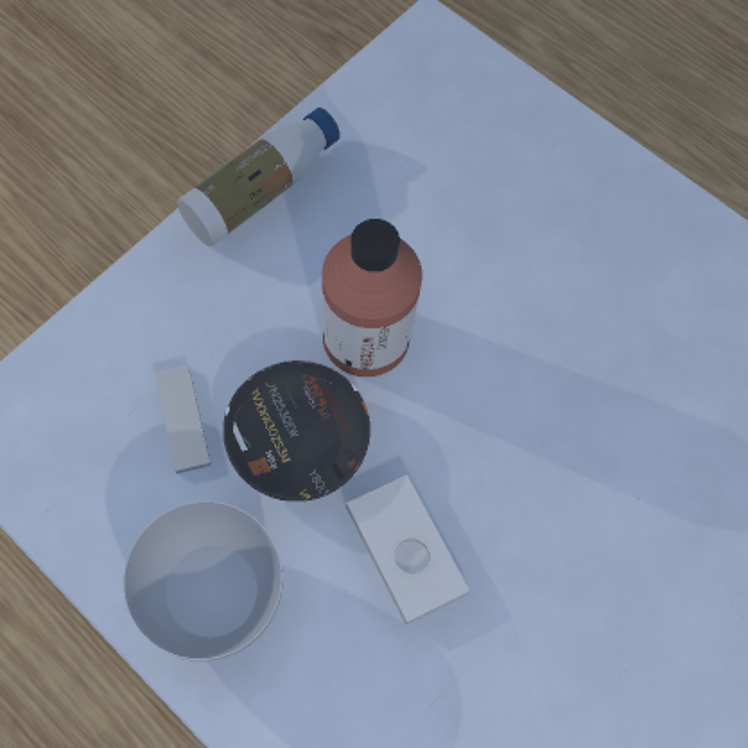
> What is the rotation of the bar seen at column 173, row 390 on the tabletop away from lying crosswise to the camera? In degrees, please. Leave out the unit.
74
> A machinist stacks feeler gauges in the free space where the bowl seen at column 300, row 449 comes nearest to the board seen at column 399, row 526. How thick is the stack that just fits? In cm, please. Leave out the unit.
1.1
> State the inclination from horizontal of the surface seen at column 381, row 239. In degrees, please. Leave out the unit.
0
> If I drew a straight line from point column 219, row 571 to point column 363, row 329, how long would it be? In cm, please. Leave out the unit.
19.2
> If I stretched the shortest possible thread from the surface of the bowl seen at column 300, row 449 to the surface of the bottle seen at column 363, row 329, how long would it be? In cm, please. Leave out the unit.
1.3
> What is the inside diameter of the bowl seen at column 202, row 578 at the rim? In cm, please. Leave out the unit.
9.9
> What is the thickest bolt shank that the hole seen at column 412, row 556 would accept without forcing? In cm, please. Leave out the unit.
2.4
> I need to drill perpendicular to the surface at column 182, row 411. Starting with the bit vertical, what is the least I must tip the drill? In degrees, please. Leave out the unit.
0
